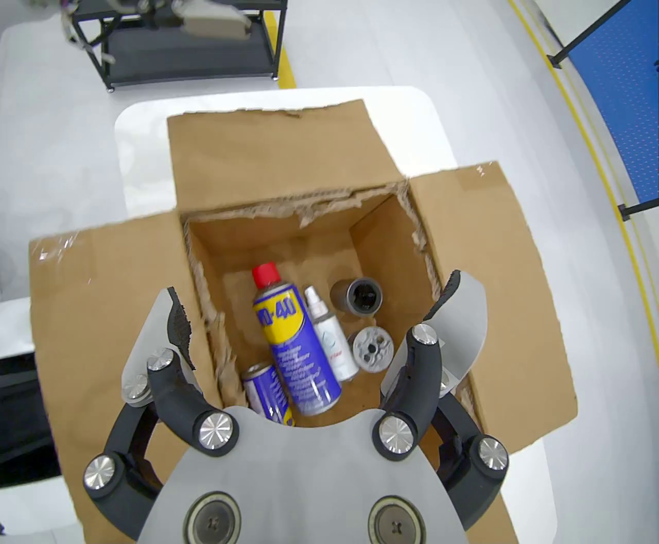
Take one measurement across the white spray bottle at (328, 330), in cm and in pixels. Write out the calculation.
Physical size ≈ 13.6 cm
Edges: (309, 286), (350, 379)
Apparent size = √((350 - 309)² + (379 - 286)²) = 102 px
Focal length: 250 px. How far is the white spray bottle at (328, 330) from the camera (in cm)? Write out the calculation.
Distance = focal length · physical size / apparent size = 250 · 13.6 / 102 = 33.3 cm
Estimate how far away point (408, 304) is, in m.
0.311
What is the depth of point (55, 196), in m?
0.943
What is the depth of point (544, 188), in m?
1.470
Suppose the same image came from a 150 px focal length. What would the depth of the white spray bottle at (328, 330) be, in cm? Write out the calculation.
Distance = focal length · physical size / apparent size = 150 · 13.6 / 102 = 20.0 cm
